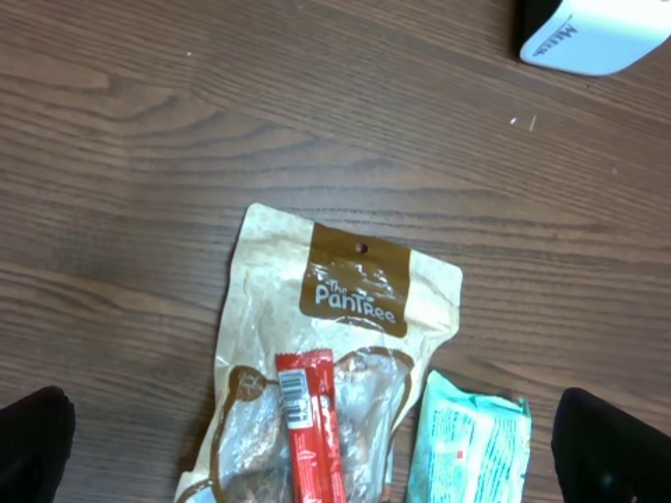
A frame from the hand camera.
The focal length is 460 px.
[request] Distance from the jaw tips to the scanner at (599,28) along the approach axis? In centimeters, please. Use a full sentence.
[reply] Along the tool axis, the scanner at (599,28) sits beyond the tool tip by 25.7 cm.
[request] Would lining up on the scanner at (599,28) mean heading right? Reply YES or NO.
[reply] YES
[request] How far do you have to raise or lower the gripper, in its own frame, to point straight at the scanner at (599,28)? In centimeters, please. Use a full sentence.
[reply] In the gripper frame, the vertical correction needed to align with the scanner at (599,28) is 7.5 cm up.
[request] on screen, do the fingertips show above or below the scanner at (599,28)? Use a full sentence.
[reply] The fingertips appear below the scanner at (599,28) in the image.
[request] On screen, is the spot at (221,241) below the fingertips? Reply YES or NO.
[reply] NO.
